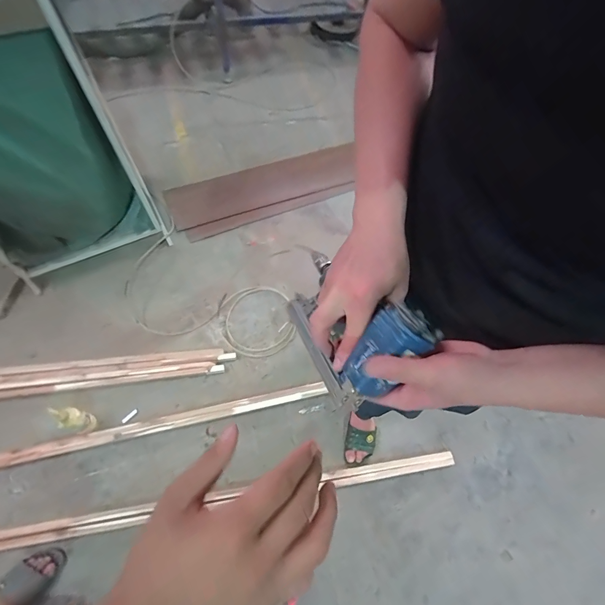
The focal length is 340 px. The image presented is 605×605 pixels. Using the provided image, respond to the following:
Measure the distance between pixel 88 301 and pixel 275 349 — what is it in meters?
0.781

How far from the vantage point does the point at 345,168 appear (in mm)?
1790

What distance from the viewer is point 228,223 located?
1.624 metres

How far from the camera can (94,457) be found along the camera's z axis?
1.131 metres

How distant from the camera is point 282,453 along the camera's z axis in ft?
3.872

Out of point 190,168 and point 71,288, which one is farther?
point 190,168

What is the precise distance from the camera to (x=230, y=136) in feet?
6.136

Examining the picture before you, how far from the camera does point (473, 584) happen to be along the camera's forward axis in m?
1.047

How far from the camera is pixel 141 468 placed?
3.654 ft

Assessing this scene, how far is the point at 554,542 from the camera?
1110 mm

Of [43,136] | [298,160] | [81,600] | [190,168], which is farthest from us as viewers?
[298,160]

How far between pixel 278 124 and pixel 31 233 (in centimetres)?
138.5

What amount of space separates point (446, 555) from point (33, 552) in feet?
4.079

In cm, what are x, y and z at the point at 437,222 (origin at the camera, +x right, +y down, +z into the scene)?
(15.3, -9.1, 38.5)

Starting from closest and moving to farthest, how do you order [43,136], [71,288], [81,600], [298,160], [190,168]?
[81,600] < [43,136] < [71,288] < [190,168] < [298,160]

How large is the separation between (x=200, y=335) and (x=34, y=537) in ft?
2.504

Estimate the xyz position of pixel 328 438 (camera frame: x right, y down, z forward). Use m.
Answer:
(0.090, 0.480, 1.197)

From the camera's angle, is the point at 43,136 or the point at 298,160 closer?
the point at 43,136

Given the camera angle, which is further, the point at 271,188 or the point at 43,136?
the point at 271,188

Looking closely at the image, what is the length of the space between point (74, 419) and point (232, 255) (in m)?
0.873

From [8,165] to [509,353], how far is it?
57.86 inches

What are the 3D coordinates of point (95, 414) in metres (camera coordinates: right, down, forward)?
(-0.734, 0.398, 1.207)

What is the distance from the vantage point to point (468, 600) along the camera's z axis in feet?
3.384
